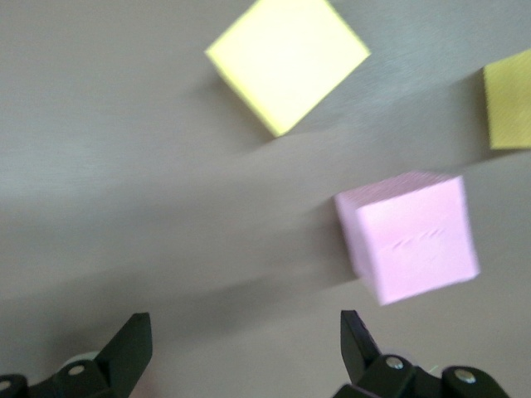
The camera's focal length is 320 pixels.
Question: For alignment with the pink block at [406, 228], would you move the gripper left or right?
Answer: right

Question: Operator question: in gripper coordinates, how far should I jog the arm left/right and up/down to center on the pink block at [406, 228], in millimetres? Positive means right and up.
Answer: 93, 40

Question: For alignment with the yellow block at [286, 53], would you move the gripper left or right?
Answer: right

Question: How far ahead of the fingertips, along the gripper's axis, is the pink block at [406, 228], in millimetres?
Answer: 27

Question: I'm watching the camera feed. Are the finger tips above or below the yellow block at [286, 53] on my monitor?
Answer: below

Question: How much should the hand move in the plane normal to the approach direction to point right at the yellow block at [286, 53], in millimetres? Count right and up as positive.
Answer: 21, 136

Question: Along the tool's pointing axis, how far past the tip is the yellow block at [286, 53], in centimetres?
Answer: 2.0

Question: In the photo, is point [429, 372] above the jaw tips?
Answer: no

